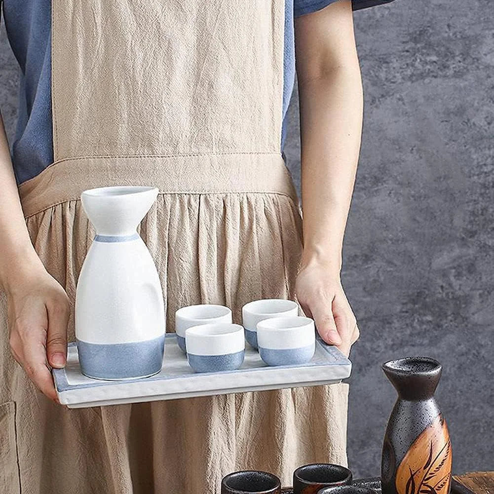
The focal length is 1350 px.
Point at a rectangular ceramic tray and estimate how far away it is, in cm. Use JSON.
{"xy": [195, 382], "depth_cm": 114.9}
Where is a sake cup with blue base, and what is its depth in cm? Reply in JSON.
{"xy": [215, 347], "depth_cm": 114.9}
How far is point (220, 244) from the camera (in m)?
1.322
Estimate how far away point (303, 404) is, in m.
1.372
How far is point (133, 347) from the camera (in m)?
1.153
